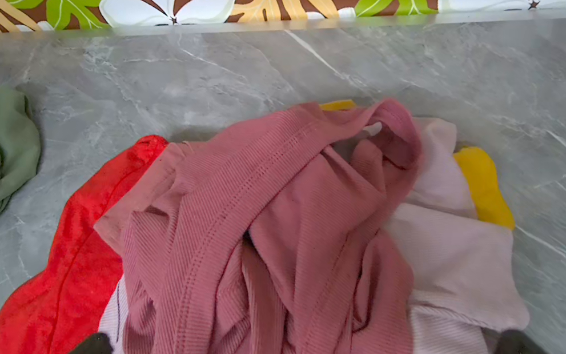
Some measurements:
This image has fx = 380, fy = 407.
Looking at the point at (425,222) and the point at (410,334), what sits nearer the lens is the point at (410,334).
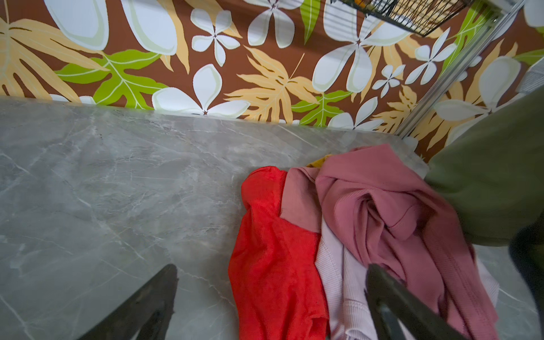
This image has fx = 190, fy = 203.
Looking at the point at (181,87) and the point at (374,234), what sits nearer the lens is the point at (374,234).
